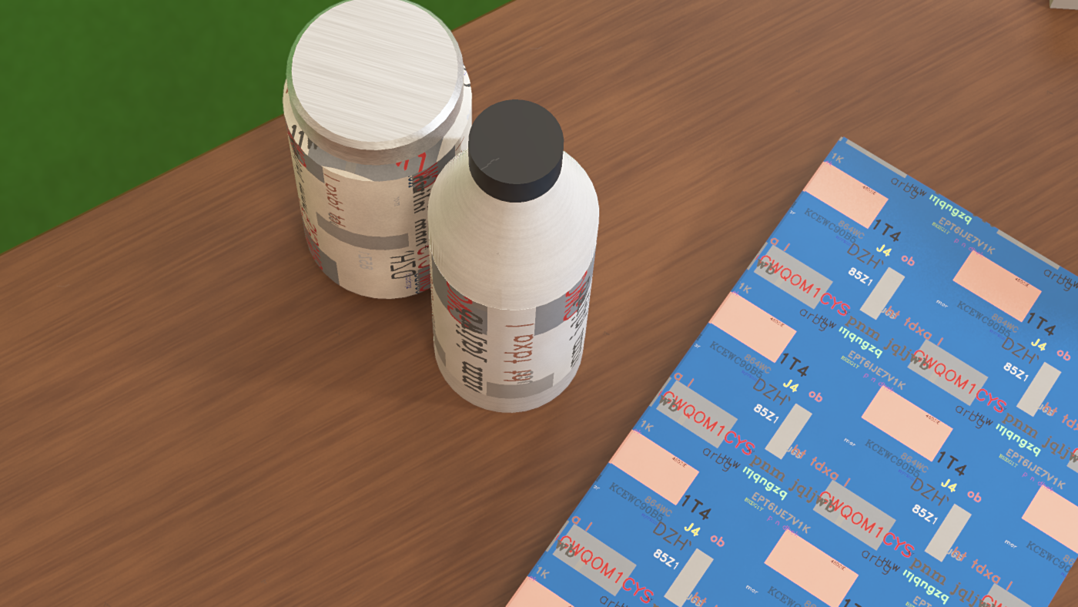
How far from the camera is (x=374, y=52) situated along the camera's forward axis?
2.340 feet

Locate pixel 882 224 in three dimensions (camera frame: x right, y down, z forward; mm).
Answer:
(132, -30, 806)

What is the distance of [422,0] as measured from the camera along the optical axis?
1.51 m

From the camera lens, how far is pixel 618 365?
805 millimetres

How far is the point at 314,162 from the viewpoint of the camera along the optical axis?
720 mm

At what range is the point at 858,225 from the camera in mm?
805

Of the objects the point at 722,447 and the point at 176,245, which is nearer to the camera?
the point at 722,447

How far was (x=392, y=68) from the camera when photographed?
2.332 ft

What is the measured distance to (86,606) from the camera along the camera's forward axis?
0.76m

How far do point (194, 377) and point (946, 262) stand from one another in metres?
0.29

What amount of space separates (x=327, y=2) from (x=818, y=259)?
2.340 feet

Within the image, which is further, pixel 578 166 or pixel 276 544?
pixel 276 544

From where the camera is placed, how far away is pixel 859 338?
786 mm

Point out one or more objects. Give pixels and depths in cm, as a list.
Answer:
- bottle [511,260]: 68.3 cm

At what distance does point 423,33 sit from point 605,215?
0.14 meters

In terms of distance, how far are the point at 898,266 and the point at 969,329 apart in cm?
3.6

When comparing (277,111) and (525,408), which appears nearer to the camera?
(525,408)

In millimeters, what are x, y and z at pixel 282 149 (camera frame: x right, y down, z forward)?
(-103, -61, 838)
